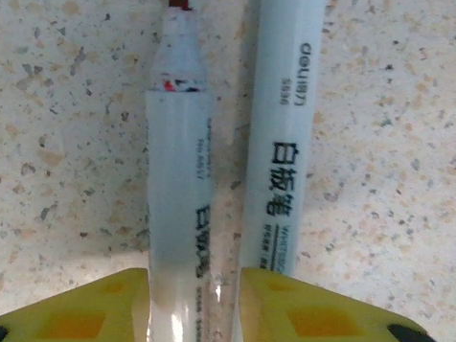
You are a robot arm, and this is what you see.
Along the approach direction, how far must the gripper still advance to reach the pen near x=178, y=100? 0.9 centimeters
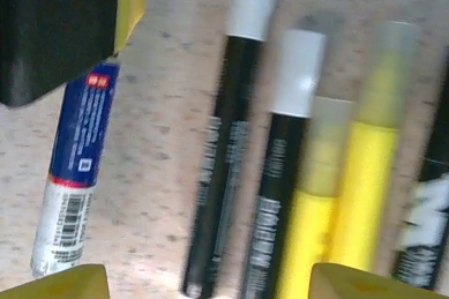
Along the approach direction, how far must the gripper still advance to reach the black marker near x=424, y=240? 4.5 centimeters
